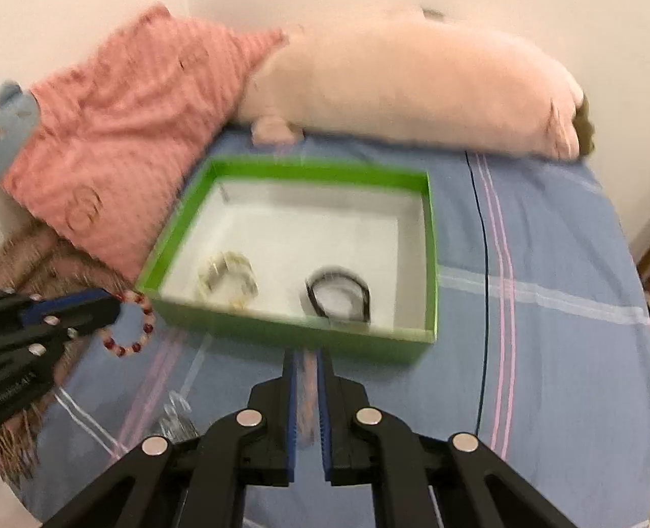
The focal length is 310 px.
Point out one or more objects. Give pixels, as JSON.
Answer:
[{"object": "pale pink bracelet", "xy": [307, 393]}]

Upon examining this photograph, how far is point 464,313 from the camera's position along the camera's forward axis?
1.036ft

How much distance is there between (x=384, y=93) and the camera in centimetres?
42.3

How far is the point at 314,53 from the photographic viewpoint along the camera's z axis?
1.468 ft

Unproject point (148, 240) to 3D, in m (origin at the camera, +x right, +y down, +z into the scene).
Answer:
(-0.228, -0.033, 0.358)

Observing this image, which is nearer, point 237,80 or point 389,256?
point 389,256

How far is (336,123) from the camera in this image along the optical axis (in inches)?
18.90

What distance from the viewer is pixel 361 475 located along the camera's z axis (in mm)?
64

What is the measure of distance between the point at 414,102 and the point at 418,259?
0.255 metres

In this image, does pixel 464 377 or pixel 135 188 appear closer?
pixel 464 377

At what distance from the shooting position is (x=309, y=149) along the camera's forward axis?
0.500 m

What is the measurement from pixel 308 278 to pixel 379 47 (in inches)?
15.19

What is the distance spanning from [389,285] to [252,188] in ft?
0.721

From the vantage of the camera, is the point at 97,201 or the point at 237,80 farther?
the point at 237,80

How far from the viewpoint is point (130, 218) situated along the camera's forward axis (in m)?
0.334

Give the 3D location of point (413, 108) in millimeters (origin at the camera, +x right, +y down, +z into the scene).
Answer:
(136, -237, 422)

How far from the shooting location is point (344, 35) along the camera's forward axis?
1.439 ft

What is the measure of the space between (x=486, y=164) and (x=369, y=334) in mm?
408
